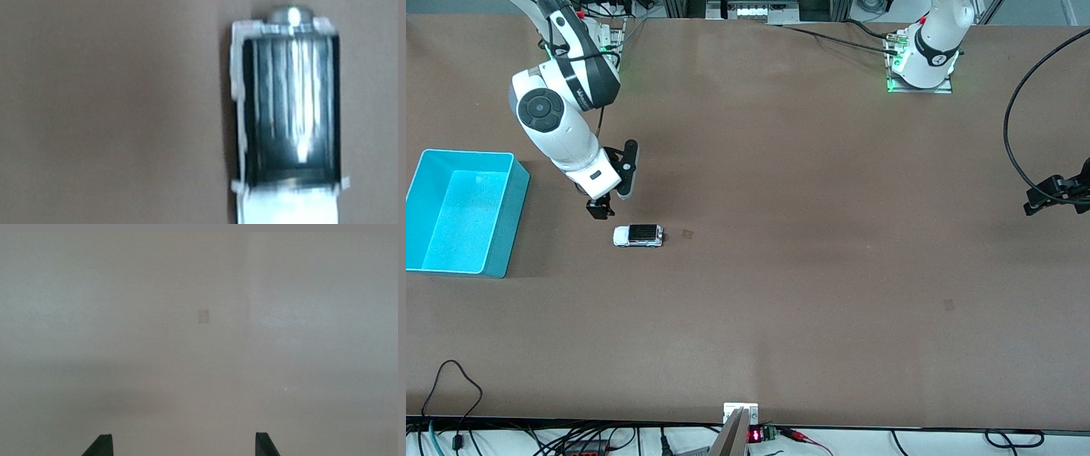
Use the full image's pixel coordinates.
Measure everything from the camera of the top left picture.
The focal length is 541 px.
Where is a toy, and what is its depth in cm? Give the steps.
Position in the image: (290, 152)
Edges: (236, 137), (339, 136)
Apparent size = sqrt((339 - 236)^2 + (137 - 136)^2) = 103 px
Physical size ≈ 4.8 cm
Distance = focal length * physical size / apparent size = 541 * 4.8 / 103 = 25.2 cm
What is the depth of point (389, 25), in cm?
28.3
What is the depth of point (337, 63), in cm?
24.6
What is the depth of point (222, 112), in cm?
28.8
